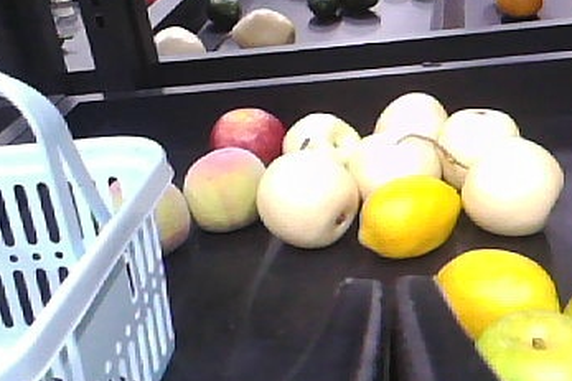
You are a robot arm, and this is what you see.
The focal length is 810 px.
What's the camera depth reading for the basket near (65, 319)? 0.371 meters
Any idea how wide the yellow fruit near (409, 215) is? 0.079 meters
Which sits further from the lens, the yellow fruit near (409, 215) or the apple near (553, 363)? the yellow fruit
